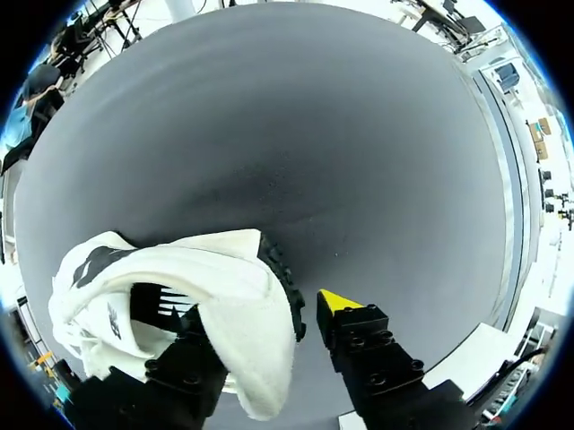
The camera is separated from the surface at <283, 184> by 15 cm.
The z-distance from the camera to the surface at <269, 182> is 15 cm.
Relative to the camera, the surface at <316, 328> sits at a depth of 16 cm.
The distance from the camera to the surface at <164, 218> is 14 cm.
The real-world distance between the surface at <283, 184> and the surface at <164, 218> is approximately 11 cm.
